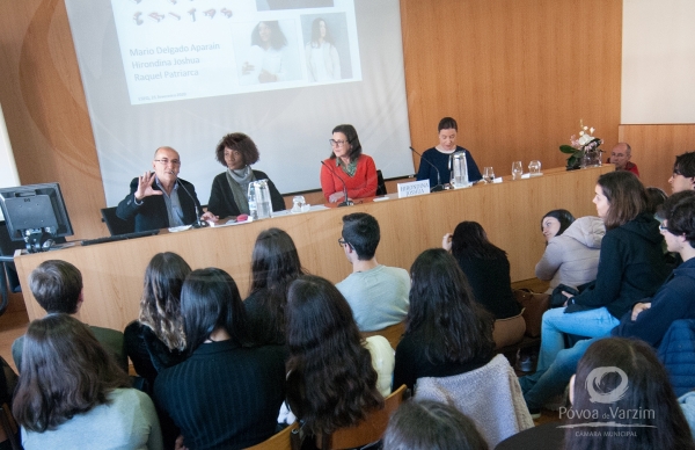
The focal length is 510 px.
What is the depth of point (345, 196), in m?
2.90
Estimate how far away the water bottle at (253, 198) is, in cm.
279.7
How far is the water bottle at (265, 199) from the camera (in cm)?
276.0
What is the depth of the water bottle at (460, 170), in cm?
318.4
